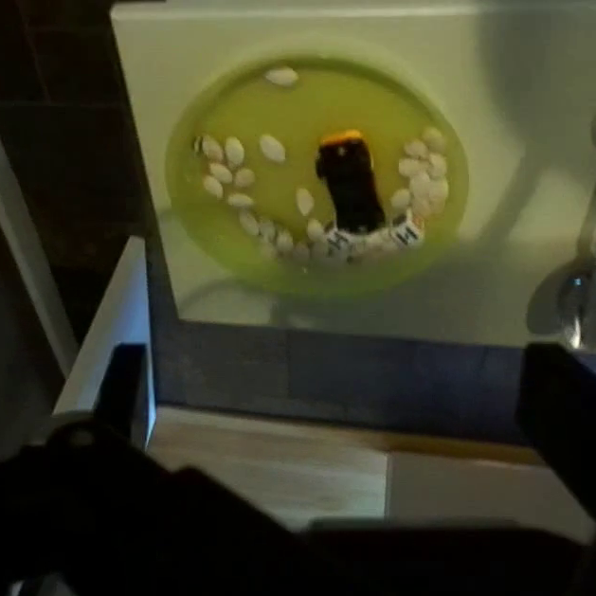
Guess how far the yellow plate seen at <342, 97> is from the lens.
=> 396 millimetres
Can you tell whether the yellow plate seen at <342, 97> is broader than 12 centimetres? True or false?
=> True
